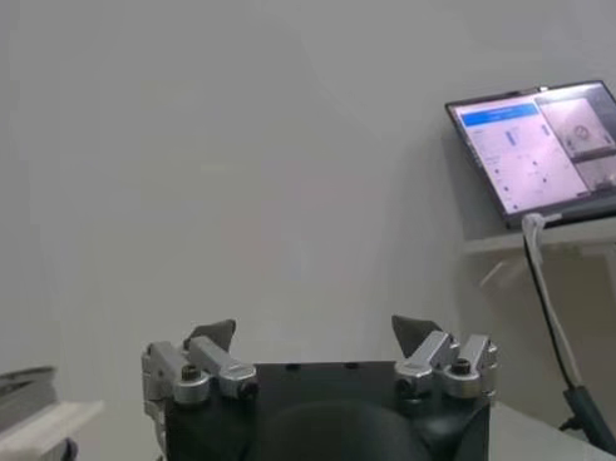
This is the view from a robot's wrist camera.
The z-distance from the camera to the spot at <563, 73> is 80 cm.
Seen from the camera, the spot at <151, 36> lies at a depth of 65 cm.
Going straight from the spot at <6, 51> to the spot at <563, 73> covers 96 cm.
The depth of the spot at <35, 315> is 59 cm.
The distance from the camera to the spot at <385, 108> comes out to 72 cm.
